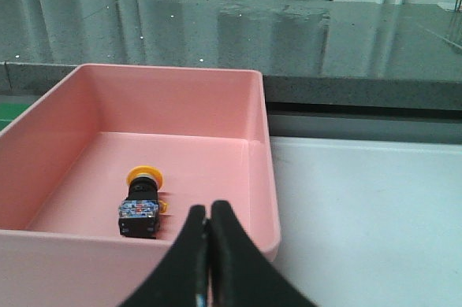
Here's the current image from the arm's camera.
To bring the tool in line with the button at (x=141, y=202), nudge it left.
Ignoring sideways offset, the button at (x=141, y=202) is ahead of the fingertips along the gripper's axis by 0.223 m.
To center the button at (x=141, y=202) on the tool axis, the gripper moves 0.066 m to the left and 0.126 m down.
